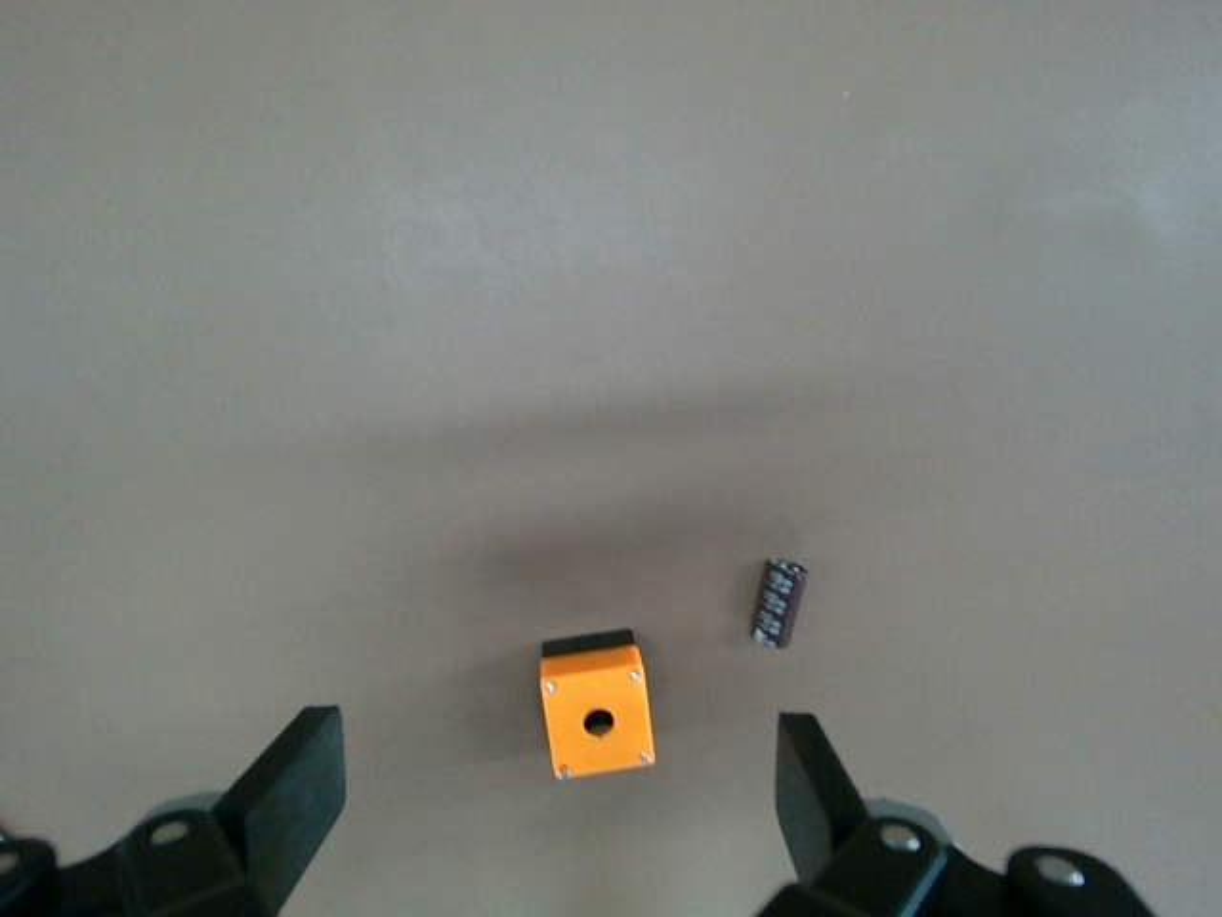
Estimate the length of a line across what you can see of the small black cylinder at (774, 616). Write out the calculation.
Actual size ≈ 6.8 cm
Opposite edges: (768, 647), (787, 561)
Size in the image = √((787 - 768)² + (647 - 561)²) = 88 px
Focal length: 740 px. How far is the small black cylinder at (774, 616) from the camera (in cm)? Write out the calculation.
Depth = focal length · actual size / size in the image = 740 · 6.8 / 88 = 57.2 cm
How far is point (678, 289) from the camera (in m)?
0.53
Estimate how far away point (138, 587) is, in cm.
52.9
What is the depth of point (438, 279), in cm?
50.8
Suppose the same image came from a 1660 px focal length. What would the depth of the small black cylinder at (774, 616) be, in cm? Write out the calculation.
Depth = focal length · actual size / size in the image = 1660 · 6.8 / 88 = 128.3 cm
